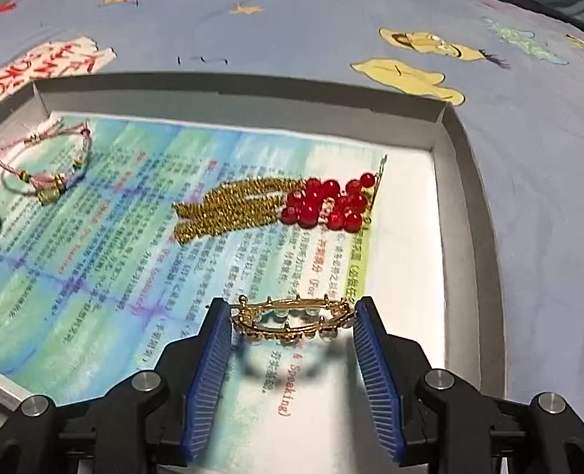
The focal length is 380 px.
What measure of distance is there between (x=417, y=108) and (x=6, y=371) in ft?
0.772

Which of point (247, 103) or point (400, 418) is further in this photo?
point (247, 103)

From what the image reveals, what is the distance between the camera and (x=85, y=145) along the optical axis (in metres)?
0.212

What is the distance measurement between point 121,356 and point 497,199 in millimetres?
201

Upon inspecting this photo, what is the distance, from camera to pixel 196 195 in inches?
7.31

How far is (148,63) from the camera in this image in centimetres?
30.4

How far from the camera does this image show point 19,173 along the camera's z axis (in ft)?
0.599

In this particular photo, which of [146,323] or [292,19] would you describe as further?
[292,19]

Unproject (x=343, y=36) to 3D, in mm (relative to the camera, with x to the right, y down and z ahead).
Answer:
(57, -218, 370)

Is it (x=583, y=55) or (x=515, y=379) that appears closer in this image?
(x=515, y=379)

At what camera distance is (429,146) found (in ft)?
0.666

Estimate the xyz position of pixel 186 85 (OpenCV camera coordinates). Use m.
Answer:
(-0.064, -0.092, 0.212)

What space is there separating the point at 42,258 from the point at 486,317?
0.615 ft

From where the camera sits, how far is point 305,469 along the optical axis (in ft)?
0.333

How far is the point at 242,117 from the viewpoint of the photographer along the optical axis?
218mm

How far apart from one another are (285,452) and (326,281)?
0.070 m

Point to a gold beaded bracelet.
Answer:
(291, 319)

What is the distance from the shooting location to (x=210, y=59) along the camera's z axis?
0.309 m
